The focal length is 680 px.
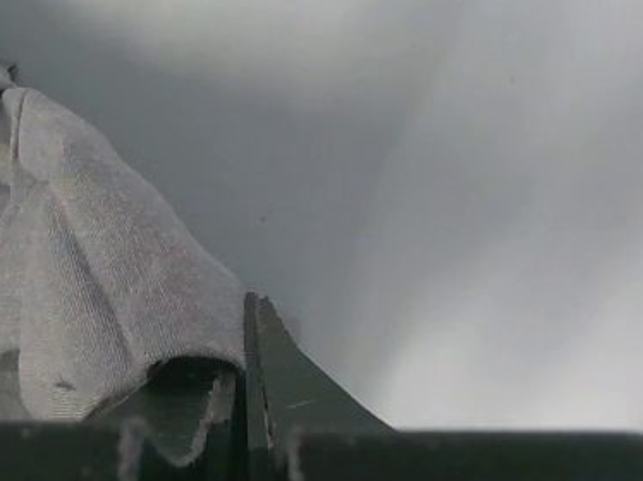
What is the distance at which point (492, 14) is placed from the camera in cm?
26.3

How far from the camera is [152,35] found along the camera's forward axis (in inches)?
11.68

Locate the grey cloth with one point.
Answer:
(88, 280)

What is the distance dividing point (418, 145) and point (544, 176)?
48mm

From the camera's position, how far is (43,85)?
31.2 centimetres

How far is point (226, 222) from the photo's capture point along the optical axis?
0.974ft

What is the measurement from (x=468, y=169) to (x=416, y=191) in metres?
0.022

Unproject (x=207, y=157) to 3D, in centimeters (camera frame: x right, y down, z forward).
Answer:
(-5.1, -3.7, 29.5)

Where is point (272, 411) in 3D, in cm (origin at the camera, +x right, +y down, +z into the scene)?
(-0.6, 2.1, 8.4)

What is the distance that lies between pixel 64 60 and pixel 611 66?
235 mm

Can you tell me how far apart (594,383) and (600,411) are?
11 millimetres

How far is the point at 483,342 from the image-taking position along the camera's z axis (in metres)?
0.278

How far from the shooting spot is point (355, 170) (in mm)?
281

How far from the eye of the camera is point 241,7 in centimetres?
28.6

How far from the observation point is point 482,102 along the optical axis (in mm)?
267
